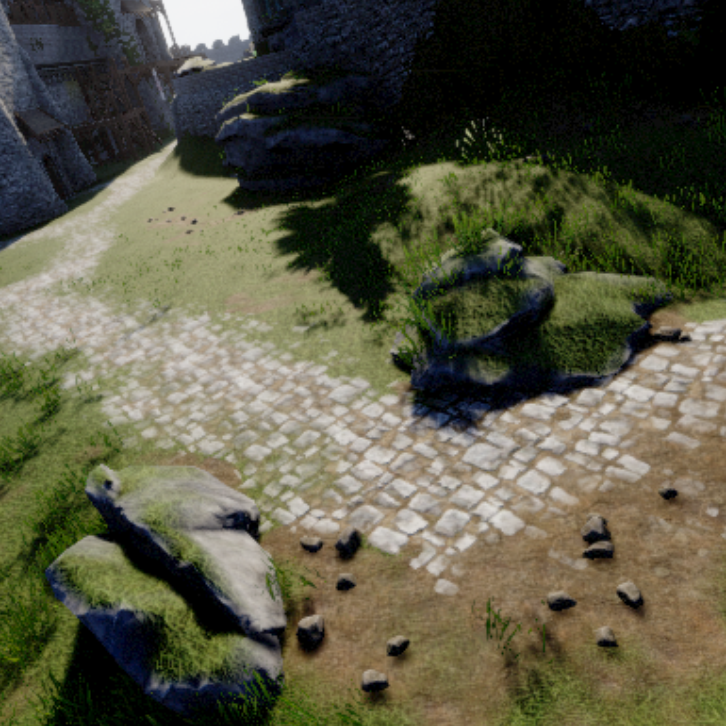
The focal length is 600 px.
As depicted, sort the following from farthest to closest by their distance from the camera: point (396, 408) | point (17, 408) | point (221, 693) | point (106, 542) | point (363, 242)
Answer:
1. point (363, 242)
2. point (17, 408)
3. point (396, 408)
4. point (106, 542)
5. point (221, 693)

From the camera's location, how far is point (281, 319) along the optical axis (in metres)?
12.7

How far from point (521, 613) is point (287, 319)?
8325 mm

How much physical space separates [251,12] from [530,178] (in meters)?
28.7

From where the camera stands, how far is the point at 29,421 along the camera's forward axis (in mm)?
11112

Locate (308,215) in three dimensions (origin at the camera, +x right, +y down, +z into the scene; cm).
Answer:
(-179, -488, 1971)

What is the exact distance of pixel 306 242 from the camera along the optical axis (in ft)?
56.2

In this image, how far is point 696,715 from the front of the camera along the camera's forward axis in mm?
4495

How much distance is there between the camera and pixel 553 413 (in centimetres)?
790

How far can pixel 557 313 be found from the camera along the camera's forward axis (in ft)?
29.9

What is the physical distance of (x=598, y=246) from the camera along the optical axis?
37.7ft

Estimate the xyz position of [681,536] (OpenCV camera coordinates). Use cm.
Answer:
(305, 165, 587)

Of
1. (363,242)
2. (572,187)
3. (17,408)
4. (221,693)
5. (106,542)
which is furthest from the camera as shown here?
(363,242)

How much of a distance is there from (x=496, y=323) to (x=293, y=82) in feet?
65.2

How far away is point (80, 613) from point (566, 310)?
7385mm

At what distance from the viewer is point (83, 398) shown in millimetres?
11190

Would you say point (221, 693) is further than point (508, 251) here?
No

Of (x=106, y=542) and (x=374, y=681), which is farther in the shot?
(x=106, y=542)

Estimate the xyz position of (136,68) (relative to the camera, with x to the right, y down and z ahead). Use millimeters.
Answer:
(-18856, -24620, 49338)

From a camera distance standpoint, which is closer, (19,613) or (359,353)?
(19,613)

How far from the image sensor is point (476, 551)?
246 inches

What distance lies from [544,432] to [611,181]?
735cm

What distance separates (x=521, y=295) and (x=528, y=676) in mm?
5560
